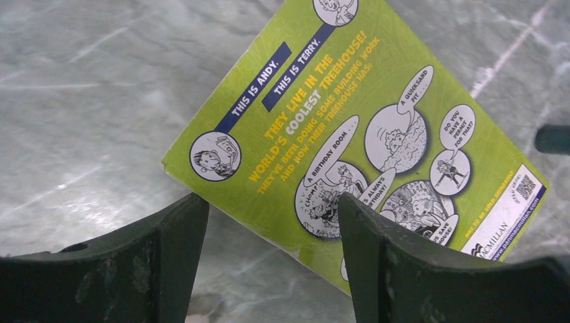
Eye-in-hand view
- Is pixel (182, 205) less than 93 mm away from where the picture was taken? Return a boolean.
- False
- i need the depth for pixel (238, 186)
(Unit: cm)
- 13.6 cm.
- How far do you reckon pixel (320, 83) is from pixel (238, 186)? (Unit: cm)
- 6.3 cm.
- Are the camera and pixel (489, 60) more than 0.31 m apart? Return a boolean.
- False
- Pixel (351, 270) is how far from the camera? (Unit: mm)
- 120 mm.
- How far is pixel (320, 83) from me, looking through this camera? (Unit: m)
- 0.141 m.
